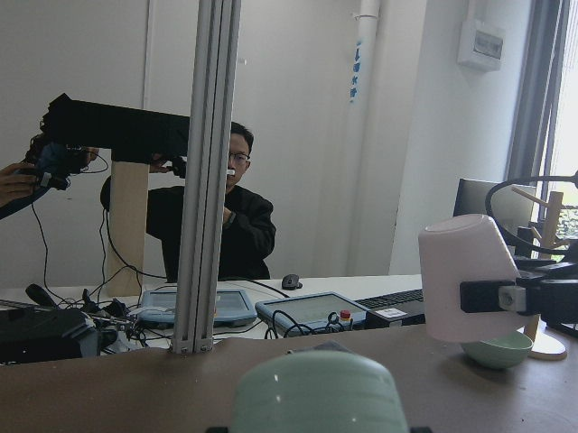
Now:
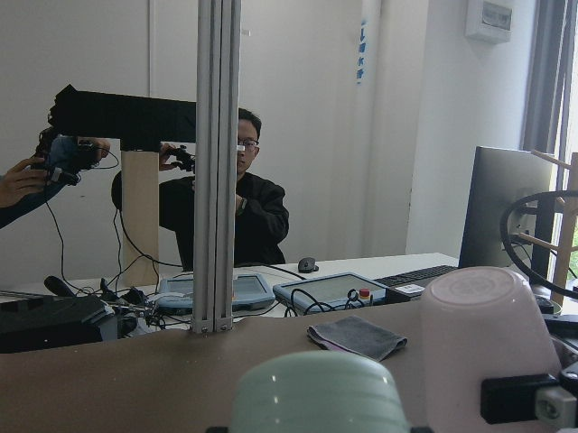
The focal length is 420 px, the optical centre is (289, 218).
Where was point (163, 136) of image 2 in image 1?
[155, 149]
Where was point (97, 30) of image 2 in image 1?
[95, 34]
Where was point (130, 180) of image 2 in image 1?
[119, 190]
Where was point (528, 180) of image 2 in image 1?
[509, 213]
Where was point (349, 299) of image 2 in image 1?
[330, 321]
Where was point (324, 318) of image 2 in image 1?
[303, 343]
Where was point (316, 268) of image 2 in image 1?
[299, 285]
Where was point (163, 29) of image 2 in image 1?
[160, 37]
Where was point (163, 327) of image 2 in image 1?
[144, 341]
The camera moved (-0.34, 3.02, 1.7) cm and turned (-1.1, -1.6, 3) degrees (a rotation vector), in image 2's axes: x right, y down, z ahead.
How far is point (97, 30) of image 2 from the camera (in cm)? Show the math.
In image 1: (95, 34)
Lens distortion: small
With the camera's turn undone = (95, 34) rotated by (1.1, 1.6, -3) degrees = (98, 37)
Shift in y = 37 - 30 = 7 px, too small to triangulate
Depth by eye ≈ 229.2 cm
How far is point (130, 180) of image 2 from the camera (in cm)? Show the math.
In image 1: (119, 190)
Lens distortion: small
With the camera's turn undone = (119, 190) rotated by (1.1, 1.6, -3) degrees = (131, 191)
Shift in y = 191 - 180 = 11 px
Pixels from centre = 191 - 218 = -27 px
Depth = (focal length * move down - pixels from centre * move ahead) / shift = (420 * 3.02 - (-27) * 1.7) / 11 = (1268.4 - (-45.9)) / 11 = 1314.3 / 11 = 119.5 cm
